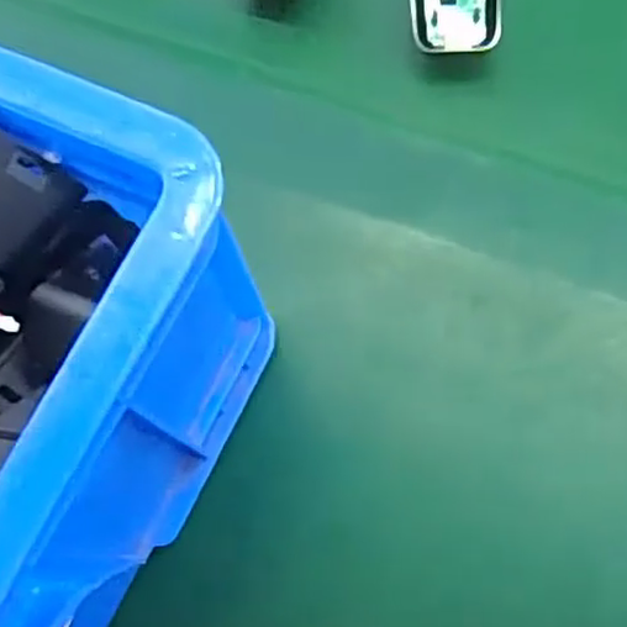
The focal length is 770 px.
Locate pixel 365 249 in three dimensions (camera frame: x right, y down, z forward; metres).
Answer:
(0.027, -0.029, 0.381)

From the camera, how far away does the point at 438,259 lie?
1.242ft

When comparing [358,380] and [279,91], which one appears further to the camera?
[279,91]

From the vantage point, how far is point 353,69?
433 mm

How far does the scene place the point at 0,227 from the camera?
0.27m

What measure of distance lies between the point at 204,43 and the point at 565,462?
0.29 m

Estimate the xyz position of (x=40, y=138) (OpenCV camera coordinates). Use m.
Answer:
(-0.088, -0.055, 0.274)

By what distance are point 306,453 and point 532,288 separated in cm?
13.4

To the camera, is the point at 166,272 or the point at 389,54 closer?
the point at 166,272

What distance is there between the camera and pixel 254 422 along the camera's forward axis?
356 mm

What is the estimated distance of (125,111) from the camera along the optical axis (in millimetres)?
252

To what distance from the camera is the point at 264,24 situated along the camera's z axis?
452 mm

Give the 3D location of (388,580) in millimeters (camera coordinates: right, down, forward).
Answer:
(35, 124, 339)

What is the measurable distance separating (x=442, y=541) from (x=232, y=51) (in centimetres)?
27.9

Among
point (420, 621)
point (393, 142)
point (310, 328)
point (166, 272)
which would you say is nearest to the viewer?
point (166, 272)

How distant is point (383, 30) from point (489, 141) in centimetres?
9.3

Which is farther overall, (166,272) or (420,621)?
(420,621)

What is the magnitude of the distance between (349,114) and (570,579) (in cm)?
25.8

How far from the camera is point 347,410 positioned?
0.36 meters

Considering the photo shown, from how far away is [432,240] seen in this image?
15.06 inches

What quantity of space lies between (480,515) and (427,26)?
0.25 m

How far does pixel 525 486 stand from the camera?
13.55 inches

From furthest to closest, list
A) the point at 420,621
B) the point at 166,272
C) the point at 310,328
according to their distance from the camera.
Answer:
1. the point at 310,328
2. the point at 420,621
3. the point at 166,272
